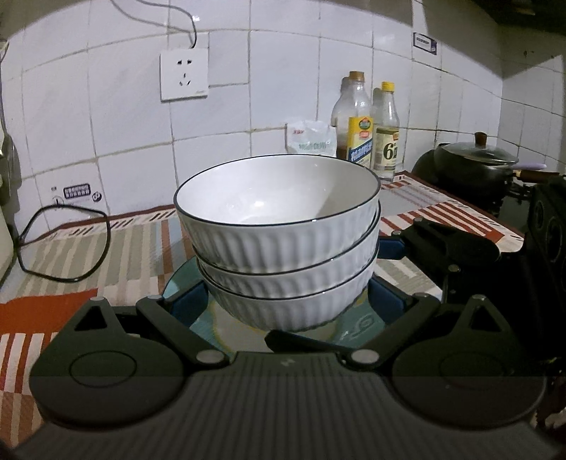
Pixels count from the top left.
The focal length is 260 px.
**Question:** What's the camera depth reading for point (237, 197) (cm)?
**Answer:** 18.9 centimetres

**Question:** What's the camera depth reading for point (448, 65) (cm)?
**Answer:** 63.3 centimetres

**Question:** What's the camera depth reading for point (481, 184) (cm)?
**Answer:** 53.3 centimetres

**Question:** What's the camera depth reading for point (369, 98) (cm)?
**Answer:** 53.0 centimetres

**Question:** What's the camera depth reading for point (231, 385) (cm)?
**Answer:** 4.7 centimetres

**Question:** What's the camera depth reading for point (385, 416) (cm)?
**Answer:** 3.8 centimetres

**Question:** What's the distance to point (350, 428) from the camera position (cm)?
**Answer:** 3.6 centimetres

